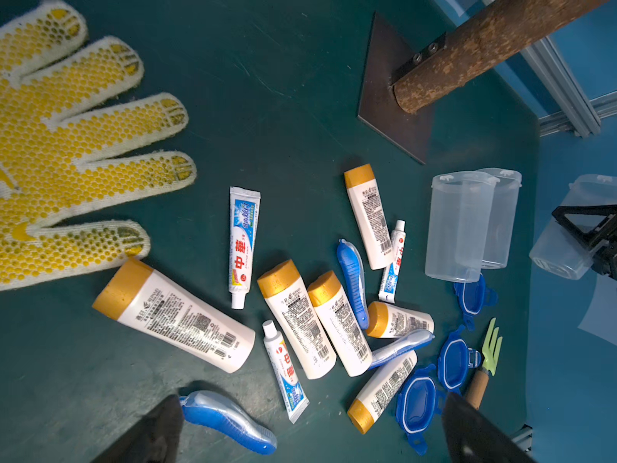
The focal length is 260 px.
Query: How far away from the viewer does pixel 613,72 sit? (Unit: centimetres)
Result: Its depth is about 52.7 cm.
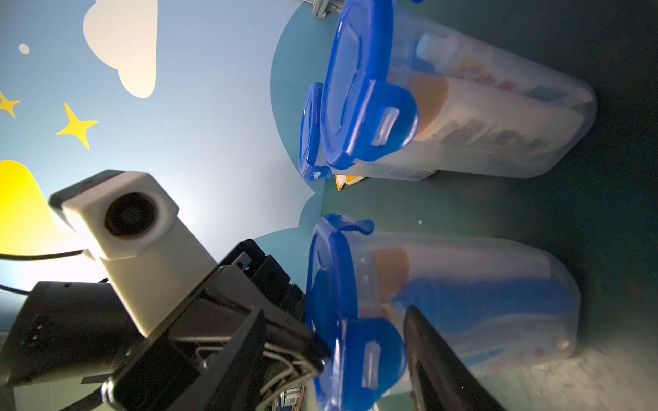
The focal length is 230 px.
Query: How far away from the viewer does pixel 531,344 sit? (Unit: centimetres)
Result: Its depth is about 12.2 cm.
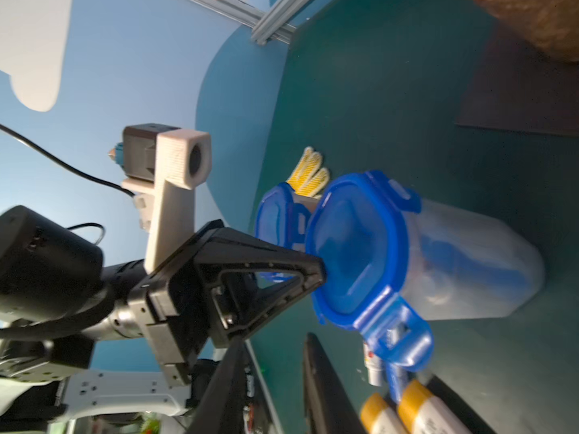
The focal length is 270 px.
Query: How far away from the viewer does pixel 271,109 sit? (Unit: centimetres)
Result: Its depth is about 75.4 cm.
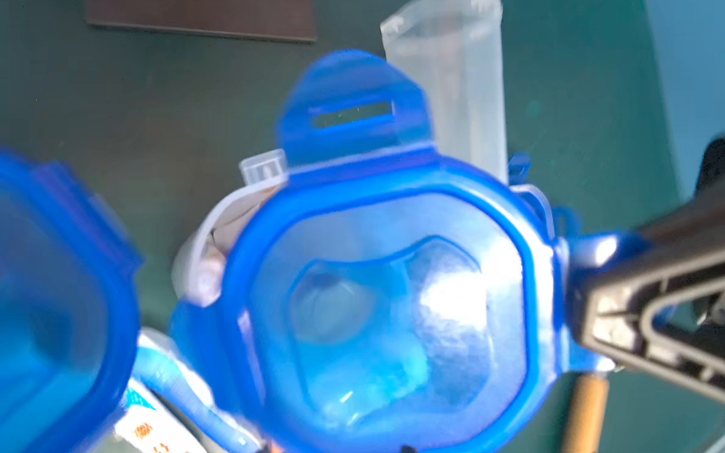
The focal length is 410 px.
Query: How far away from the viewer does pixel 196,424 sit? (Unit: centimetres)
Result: Its depth is about 23.0 cm.
